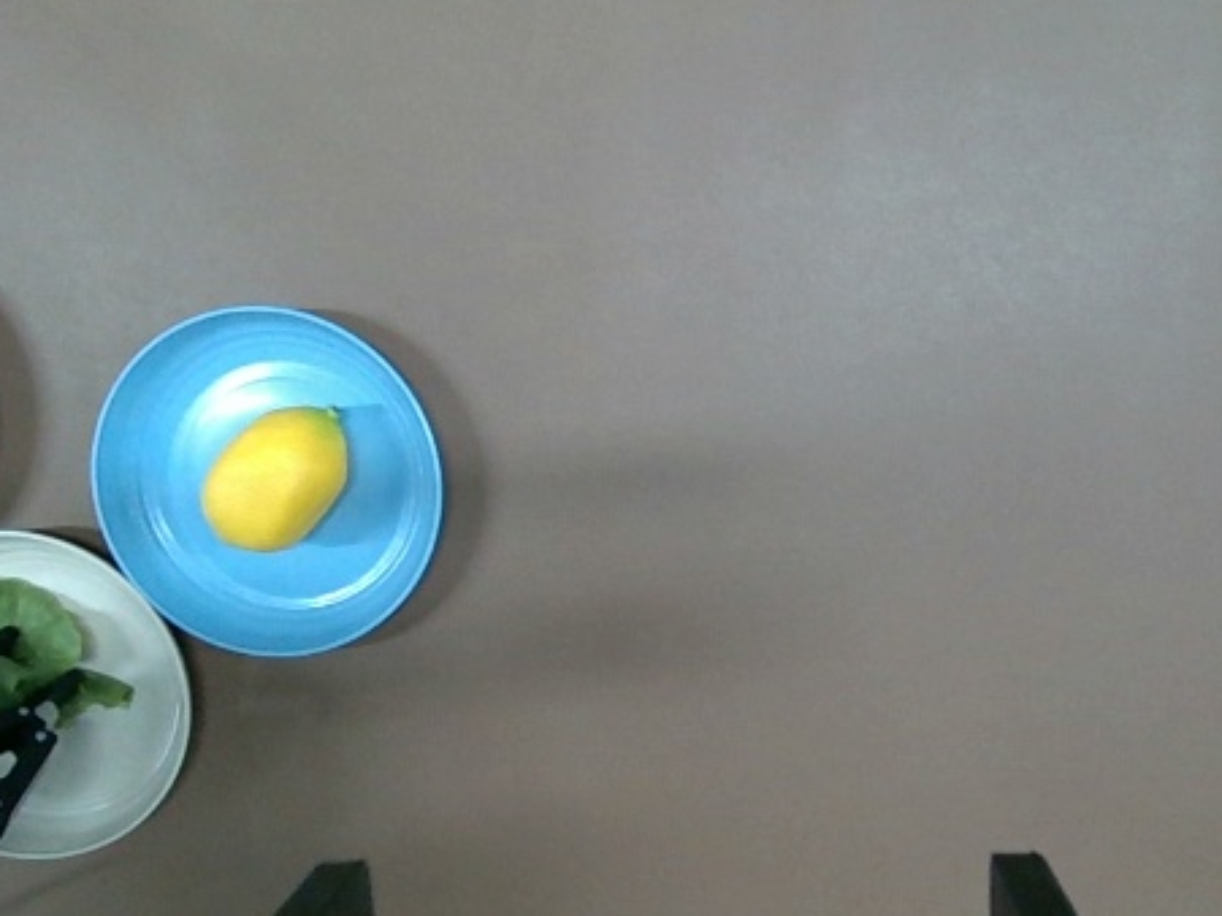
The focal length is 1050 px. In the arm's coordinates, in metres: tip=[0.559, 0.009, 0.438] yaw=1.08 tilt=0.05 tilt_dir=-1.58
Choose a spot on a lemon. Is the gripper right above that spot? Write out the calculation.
Lemon: at (280, 472)
Spot straight below the gripper: (760, 490)
Gap right in the image ≈ -0.242 m
Gap up in the image ≈ 0.018 m
Image right, in the arm's axes = (cos(yaw), sin(yaw)) = (cos(1.08), sin(1.08)) = (0.471, 0.882)
Image up, in the arm's axes = (-sin(yaw), cos(yaw)) = (-0.882, 0.471)
Move = gap right · image right + gap up · image up = -0.242 · (0.471, 0.882) + 0.018 · (-0.882, 0.471) = (-0.130, -0.205) m
New position = tip + move = (0.559, 0.009) + (-0.130, -0.205) = (0.429, -0.196) m
Distance to move = √((-0.130)² + (-0.205)²) = 0.243 m
Lined up (within 0.02 m)? 0.243 ≥ 0.02, so no
